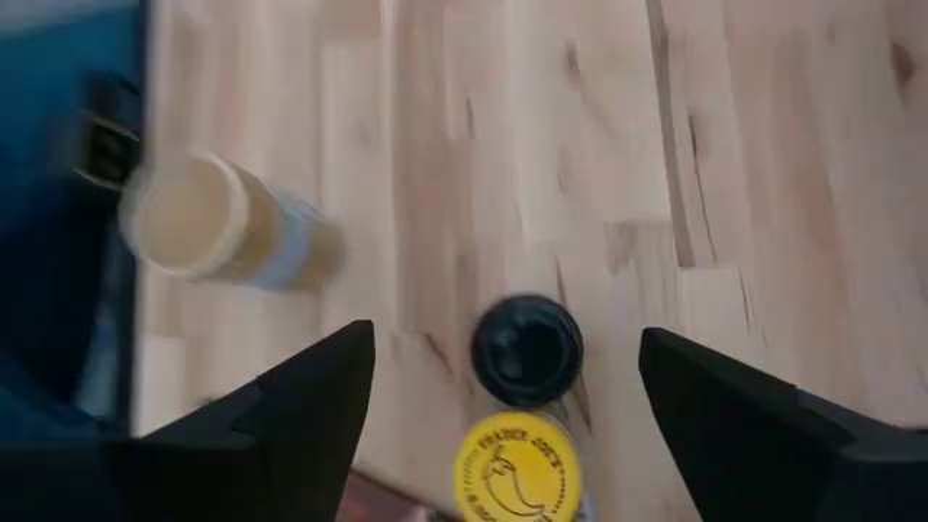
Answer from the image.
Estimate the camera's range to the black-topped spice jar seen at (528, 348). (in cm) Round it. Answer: About 18 centimetres.
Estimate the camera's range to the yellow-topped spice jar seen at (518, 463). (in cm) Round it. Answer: About 17 centimetres.
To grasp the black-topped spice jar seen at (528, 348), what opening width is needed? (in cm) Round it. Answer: About 4 centimetres.
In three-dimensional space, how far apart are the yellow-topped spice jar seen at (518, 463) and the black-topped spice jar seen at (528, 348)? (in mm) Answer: About 42 millimetres.
